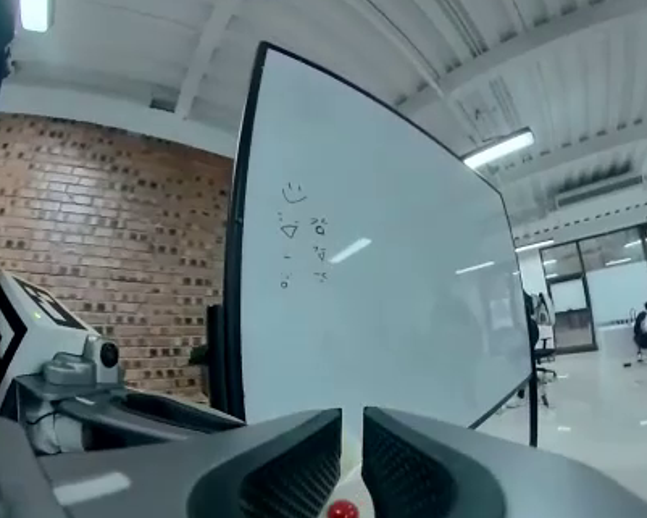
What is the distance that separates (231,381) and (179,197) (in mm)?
1389

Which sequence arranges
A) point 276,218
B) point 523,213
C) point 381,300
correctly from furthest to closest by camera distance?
point 523,213
point 381,300
point 276,218

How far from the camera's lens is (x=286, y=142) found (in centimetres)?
38.6

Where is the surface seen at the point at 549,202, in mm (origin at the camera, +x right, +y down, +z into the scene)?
(3101, -911, 2547)

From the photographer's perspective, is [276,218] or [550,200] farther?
[550,200]

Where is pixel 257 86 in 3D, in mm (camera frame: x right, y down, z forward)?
(-121, -303, 389)

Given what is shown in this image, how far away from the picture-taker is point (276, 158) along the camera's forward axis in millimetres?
368

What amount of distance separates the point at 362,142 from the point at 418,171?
0.192 m

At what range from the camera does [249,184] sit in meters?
0.333

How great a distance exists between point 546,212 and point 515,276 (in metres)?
3.039

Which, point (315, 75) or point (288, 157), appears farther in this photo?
point (315, 75)

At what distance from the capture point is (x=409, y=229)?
49.5 centimetres

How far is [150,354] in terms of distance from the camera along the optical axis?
1064 mm

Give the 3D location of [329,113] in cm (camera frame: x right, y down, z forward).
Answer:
(0.7, -29.2, 46.2)

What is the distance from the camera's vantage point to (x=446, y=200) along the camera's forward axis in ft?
2.069

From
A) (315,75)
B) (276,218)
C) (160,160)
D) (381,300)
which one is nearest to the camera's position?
(276,218)

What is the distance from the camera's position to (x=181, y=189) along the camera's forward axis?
1.340 m

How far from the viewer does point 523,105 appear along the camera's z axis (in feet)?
4.707

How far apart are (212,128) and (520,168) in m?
2.883

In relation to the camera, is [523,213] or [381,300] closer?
[381,300]

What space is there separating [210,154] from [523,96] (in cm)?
230.7

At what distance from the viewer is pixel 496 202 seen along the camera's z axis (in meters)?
0.892

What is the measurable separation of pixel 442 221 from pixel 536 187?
3.138 metres
